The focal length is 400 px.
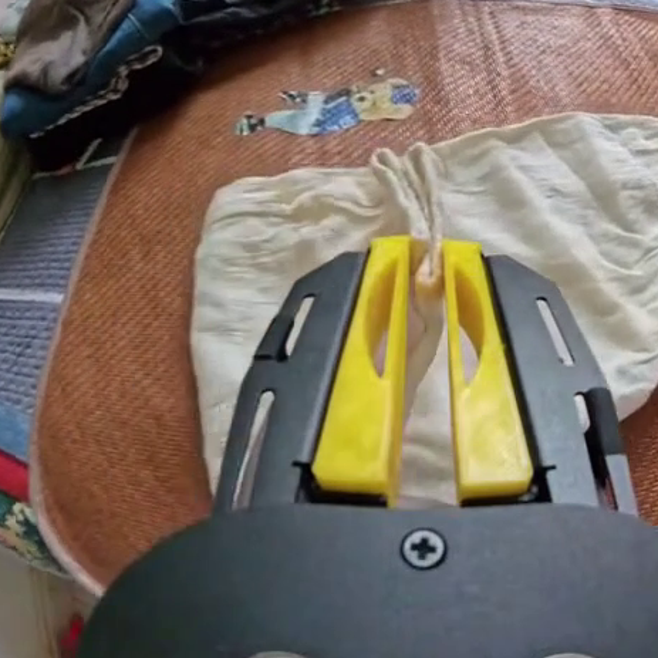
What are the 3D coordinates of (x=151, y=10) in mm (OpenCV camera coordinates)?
(-264, -389, 400)

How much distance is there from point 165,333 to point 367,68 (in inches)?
16.37

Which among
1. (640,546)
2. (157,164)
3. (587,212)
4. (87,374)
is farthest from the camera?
(157,164)

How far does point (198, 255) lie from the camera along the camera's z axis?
1.291 ft

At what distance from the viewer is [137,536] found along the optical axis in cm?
32.7

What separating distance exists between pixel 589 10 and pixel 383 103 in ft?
1.494

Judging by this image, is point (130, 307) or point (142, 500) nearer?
point (142, 500)

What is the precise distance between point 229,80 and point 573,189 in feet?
1.631

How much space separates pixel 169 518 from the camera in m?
0.327

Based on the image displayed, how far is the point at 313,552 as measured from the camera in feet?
0.186

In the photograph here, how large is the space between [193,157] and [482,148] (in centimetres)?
35.0

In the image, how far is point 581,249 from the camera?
0.294 m

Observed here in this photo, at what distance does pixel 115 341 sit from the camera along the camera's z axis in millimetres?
400

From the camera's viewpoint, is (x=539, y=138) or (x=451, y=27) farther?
(x=451, y=27)

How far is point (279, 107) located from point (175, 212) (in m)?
0.187

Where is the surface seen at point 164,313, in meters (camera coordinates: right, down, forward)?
(-0.166, -0.010, 0.395)

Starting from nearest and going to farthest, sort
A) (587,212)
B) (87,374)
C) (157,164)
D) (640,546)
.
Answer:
(640,546) → (587,212) → (87,374) → (157,164)

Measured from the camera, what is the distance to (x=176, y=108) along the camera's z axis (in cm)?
51.9

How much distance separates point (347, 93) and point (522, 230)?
299 mm

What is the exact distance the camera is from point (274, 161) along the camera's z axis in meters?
0.431

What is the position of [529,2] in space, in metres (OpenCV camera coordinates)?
(0.318, -0.550, 0.465)

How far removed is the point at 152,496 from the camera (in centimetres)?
33.8

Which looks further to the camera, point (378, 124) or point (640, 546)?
point (378, 124)
